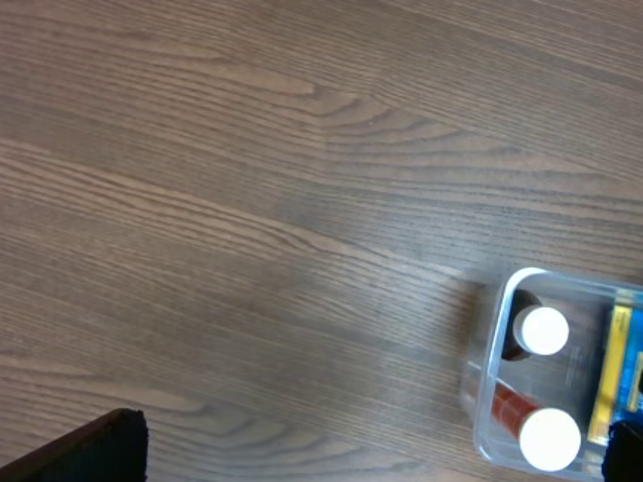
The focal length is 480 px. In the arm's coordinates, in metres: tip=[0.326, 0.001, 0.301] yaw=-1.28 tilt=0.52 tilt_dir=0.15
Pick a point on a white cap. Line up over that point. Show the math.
White cap: at (552, 438)
Going straight down, the gripper lands at: (343, 330)
Gap right in the picture ≈ 0.114 m
Gap up in the picture ≈ -0.050 m
Picture right, in the arm's axes = (cos(yaw), sin(yaw)) = (cos(-1.28), sin(-1.28)) = (0.287, -0.958)
Picture up, in the arm's axes = (-sin(yaw), cos(yaw)) = (0.958, 0.287)
Move = gap right · picture right + gap up · picture up = 0.114 · (0.287, -0.958) + (-0.050) · (0.958, 0.287) = (-0.015, -0.124) m
Goal = tip + move = (0.326, 0.001) + (-0.015, -0.124) = (0.311, -0.123) m
Length of the move = √((-0.015)² + (-0.124)²) = 0.125 m
Lined up before moving (within 0.02 m)? 0.125 ≥ 0.02, so no
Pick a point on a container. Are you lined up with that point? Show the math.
Container: at (555, 377)
Going straight down, the gripper lands at: (343, 330)
Gap right in the picture ≈ 0.182 m
Gap up in the picture ≈ -0.041 m
Picture right, in the arm's axes = (cos(yaw), sin(yaw)) = (cos(-1.28), sin(-1.28)) = (0.287, -0.958)
Picture up, in the arm's axes = (-sin(yaw), cos(yaw)) = (0.958, 0.287)
Move = gap right · picture right + gap up · picture up = 0.182 · (0.287, -0.958) + (-0.041) · (0.958, 0.287) = (0.013, -0.186) m
Goal = tip + move = (0.326, 0.001) + (0.013, -0.186) = (0.339, -0.185) m
Length of the move = √(0.013² + (-0.186)²) = 0.186 m
Lined up (within 0.02 m)? 0.186 ≥ 0.02, so no
